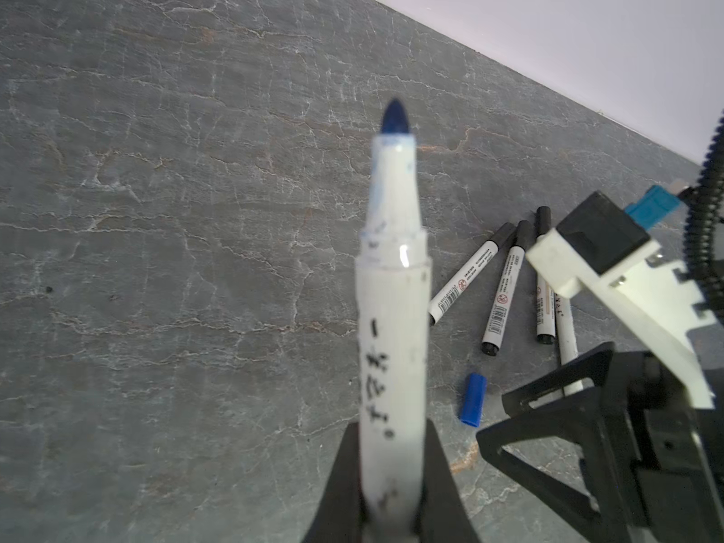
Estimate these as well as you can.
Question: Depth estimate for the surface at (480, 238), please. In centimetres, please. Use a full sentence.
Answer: The surface at (480, 238) appears at a camera distance of 29.0 centimetres.

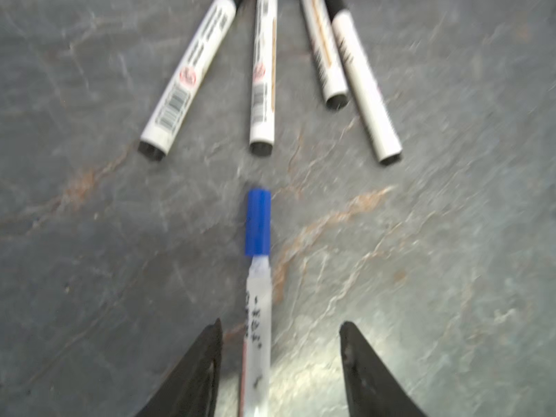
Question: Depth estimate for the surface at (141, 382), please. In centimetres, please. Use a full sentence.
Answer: The surface at (141, 382) appears at a camera distance of 11.3 centimetres.

